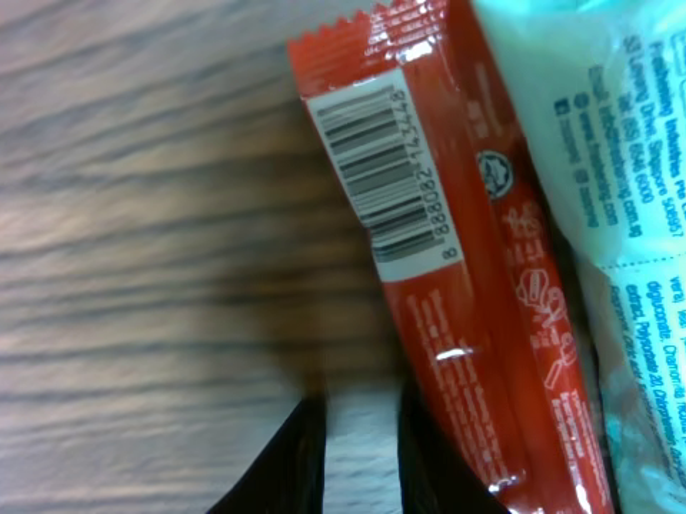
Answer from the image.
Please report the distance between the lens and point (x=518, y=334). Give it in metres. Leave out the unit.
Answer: 0.077
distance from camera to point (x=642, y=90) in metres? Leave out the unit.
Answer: 0.055
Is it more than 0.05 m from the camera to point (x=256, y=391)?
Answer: yes
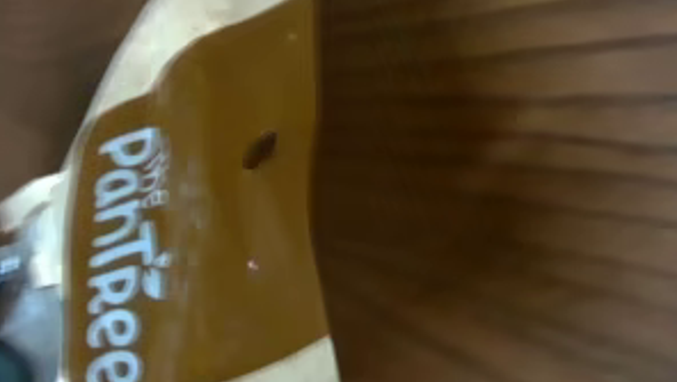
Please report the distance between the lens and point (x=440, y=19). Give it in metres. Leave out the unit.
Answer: 0.174
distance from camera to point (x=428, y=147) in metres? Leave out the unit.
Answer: 0.179
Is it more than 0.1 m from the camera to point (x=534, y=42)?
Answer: yes
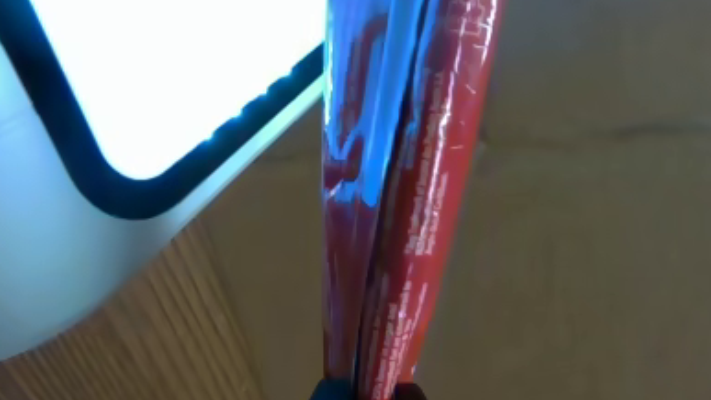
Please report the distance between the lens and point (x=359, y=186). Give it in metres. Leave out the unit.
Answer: 0.080
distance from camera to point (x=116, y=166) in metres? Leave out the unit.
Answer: 0.084
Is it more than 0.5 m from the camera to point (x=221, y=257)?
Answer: no
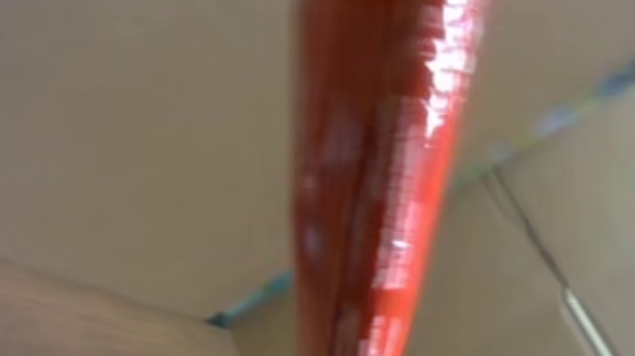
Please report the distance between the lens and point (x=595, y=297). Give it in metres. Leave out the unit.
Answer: 0.712
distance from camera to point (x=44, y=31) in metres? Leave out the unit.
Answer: 0.440
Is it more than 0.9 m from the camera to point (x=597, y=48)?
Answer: no
